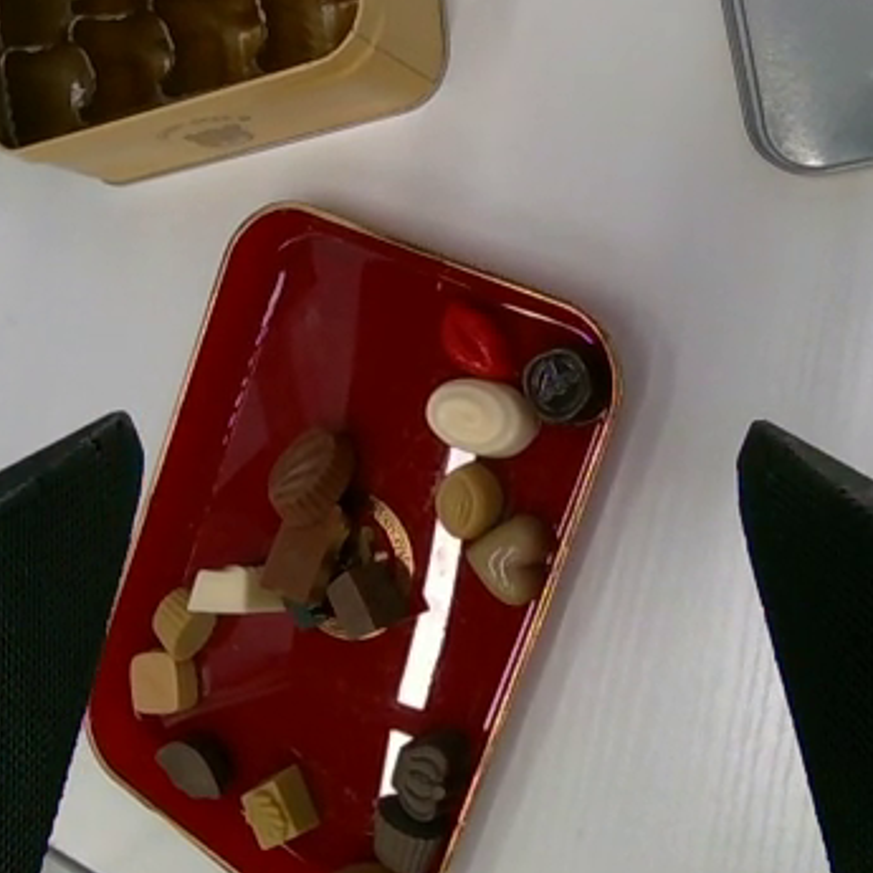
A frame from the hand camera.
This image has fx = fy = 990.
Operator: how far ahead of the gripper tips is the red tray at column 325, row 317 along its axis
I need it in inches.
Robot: 6.4 inches
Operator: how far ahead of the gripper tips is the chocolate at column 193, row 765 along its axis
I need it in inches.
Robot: 1.2 inches
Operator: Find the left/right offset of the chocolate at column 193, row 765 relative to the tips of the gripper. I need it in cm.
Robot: left by 9.7 centimeters
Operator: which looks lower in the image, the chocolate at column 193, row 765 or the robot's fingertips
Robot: the chocolate at column 193, row 765
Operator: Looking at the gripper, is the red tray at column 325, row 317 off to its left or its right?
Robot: left
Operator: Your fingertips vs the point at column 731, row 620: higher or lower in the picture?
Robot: higher
